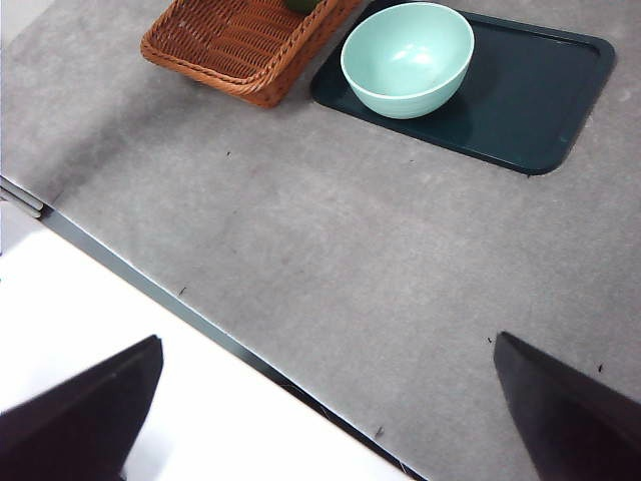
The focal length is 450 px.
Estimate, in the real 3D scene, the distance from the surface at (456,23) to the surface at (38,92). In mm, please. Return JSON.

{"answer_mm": 553}

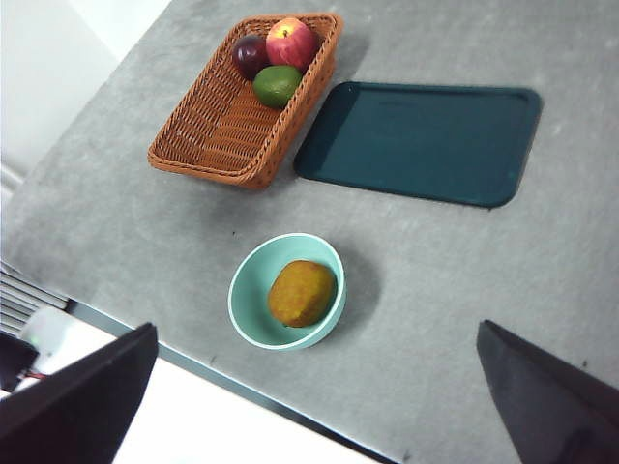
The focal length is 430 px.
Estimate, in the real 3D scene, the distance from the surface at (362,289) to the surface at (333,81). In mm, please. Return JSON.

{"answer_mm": 329}

